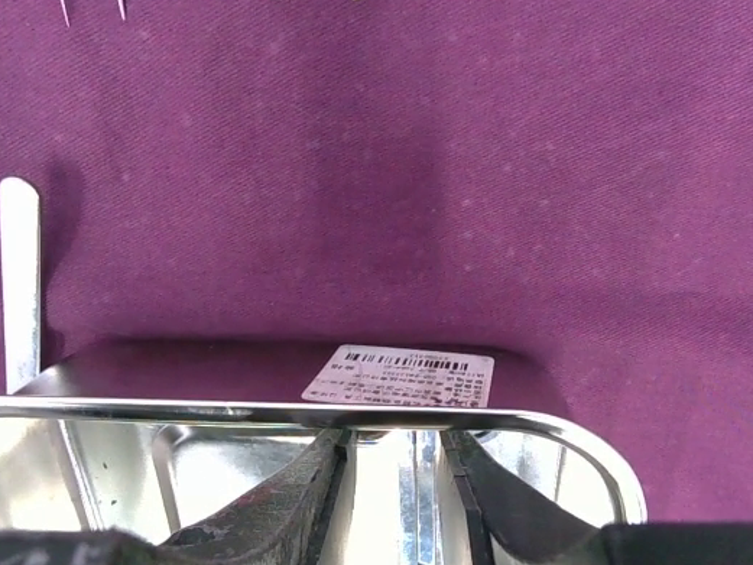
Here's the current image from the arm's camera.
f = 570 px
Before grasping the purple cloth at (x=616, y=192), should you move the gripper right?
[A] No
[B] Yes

B

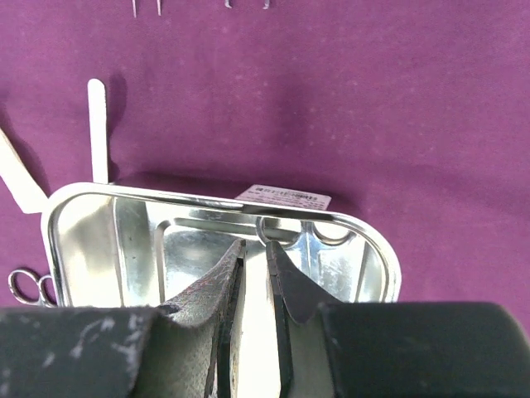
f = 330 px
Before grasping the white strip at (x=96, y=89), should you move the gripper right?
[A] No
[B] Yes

A

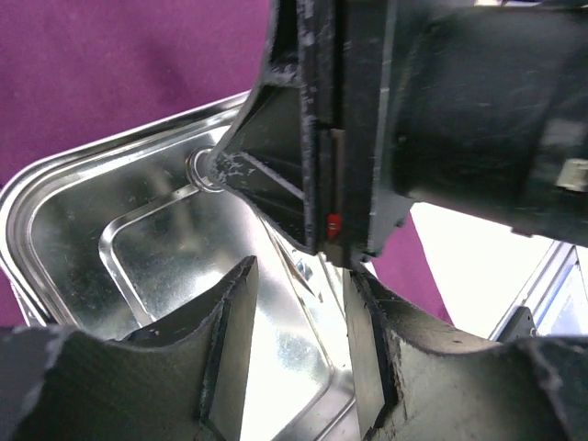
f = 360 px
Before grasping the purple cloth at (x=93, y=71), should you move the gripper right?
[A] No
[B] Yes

A

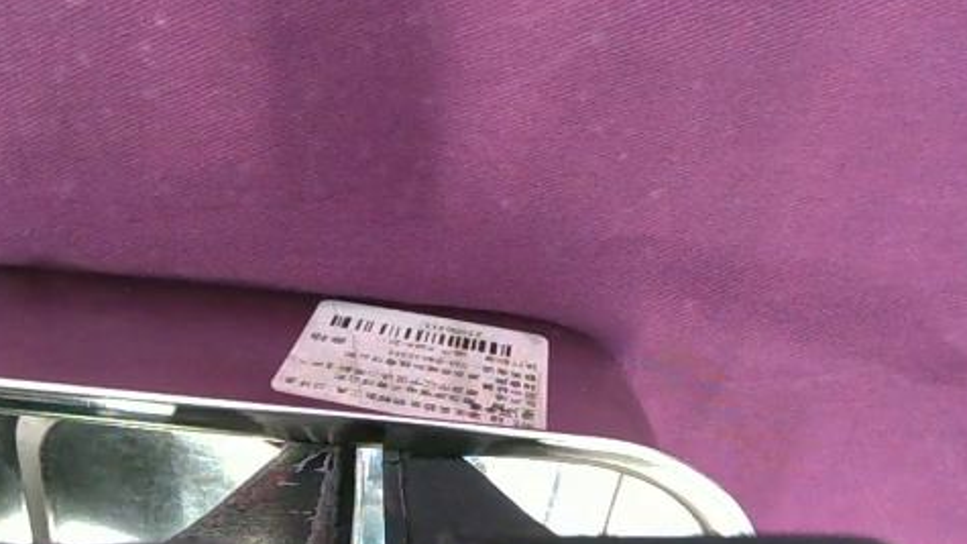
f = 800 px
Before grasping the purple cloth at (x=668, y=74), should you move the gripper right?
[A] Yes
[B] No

A

